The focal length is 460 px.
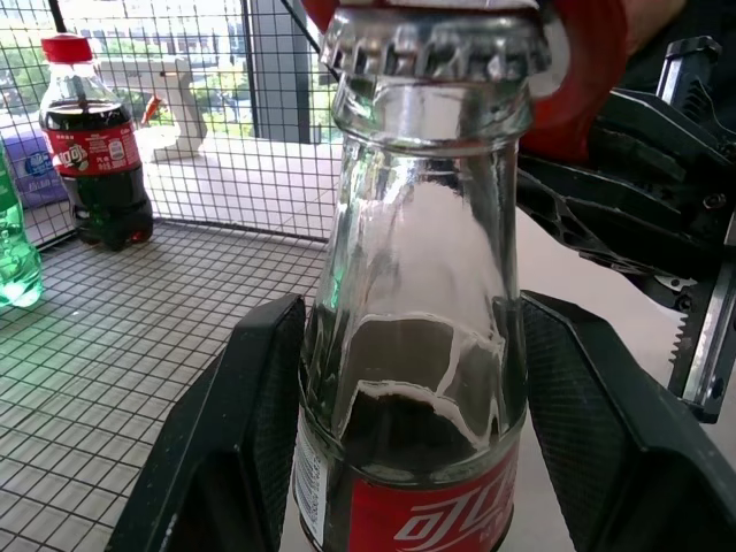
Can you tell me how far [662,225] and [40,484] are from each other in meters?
0.246

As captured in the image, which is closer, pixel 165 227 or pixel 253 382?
pixel 253 382

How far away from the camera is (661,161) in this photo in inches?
4.47

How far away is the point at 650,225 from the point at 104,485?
0.724ft

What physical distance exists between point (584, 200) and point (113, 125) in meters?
0.340

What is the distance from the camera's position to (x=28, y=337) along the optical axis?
0.273 m

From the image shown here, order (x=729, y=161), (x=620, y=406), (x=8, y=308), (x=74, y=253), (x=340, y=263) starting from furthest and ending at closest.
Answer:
(x=74, y=253)
(x=8, y=308)
(x=729, y=161)
(x=340, y=263)
(x=620, y=406)

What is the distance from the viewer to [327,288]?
8.5 centimetres

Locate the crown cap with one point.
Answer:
(431, 44)

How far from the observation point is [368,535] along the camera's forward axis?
8.7 cm

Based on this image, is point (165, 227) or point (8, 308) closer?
point (8, 308)

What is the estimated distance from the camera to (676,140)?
114 mm

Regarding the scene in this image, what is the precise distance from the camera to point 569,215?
0.347ft

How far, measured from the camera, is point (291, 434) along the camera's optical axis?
3.42 inches

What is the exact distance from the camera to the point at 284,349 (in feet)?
0.274

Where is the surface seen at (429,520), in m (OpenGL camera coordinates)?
(0.012, -0.046, -0.084)

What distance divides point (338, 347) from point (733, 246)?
110 mm

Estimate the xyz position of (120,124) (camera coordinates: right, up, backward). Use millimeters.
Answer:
(-186, 114, -333)
